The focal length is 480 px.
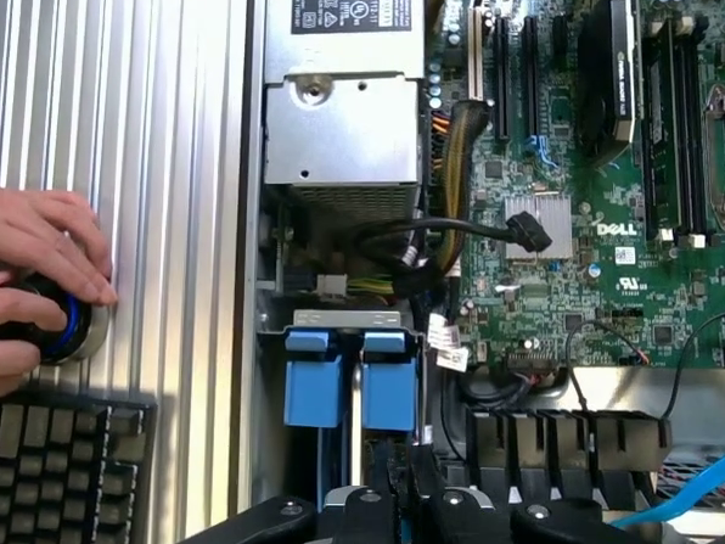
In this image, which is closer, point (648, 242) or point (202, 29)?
point (648, 242)

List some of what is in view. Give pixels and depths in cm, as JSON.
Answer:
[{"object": "disk", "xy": [389, 387], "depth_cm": 19.3}, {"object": "keyboard", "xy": [46, 477], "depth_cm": 32.6}]

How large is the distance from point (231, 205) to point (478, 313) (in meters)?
0.204

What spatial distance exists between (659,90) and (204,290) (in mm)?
349

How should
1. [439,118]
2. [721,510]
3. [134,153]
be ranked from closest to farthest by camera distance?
[721,510] < [439,118] < [134,153]

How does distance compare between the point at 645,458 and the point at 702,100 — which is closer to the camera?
the point at 645,458

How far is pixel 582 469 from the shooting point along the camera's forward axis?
0.797 ft

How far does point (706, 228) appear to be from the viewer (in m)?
0.316

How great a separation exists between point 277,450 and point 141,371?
18.9 centimetres

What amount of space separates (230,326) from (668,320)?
31.0 cm

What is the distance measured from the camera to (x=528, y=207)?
1.070ft

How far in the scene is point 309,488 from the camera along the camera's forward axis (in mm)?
233

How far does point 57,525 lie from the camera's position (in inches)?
12.54

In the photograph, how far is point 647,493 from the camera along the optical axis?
0.772 feet

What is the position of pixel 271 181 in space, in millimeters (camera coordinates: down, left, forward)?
(-37, 37, 196)

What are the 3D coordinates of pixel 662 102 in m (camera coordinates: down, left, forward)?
(-0.111, -0.196, 0.312)

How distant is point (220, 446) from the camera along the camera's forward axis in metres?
0.354

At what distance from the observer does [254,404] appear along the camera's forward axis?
191mm
